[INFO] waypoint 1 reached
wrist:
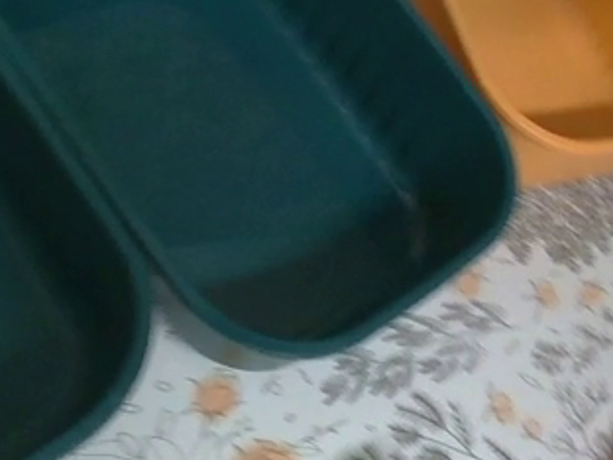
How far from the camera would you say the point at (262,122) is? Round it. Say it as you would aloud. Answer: thirty-seven centimetres
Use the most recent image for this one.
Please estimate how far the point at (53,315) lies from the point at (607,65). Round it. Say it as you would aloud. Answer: thirty-five centimetres
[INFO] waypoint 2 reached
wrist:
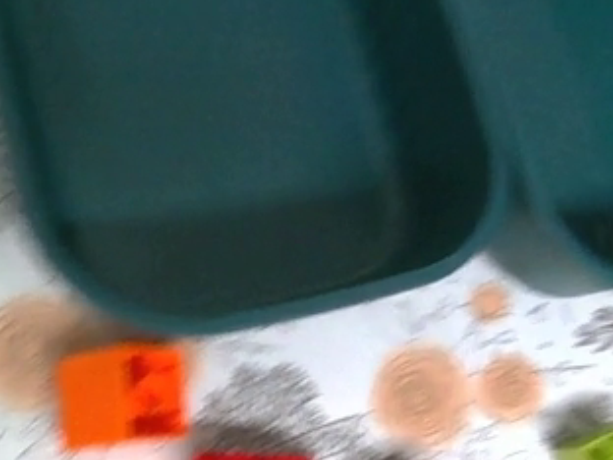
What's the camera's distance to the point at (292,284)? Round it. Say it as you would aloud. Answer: thirty centimetres
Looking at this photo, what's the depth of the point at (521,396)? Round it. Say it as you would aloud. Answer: thirty-two centimetres
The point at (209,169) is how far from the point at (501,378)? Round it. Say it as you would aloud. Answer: fifteen centimetres
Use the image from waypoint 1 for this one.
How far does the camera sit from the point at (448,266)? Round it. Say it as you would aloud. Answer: twenty-nine centimetres
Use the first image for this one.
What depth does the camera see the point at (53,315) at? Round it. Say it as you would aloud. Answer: thirty centimetres
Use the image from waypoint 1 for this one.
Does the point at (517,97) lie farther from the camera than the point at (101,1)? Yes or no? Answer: yes
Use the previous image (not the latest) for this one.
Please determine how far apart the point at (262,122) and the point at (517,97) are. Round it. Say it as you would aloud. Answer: sixteen centimetres
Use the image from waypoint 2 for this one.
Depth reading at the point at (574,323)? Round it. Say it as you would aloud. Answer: thirty-four centimetres
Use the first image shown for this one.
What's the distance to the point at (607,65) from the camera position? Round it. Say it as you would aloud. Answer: forty-six centimetres
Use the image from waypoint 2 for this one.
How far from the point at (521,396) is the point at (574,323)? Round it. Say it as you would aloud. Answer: four centimetres
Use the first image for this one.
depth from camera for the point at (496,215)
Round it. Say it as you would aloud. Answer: thirty-one centimetres
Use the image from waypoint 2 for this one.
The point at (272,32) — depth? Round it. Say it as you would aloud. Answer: thirty-three centimetres
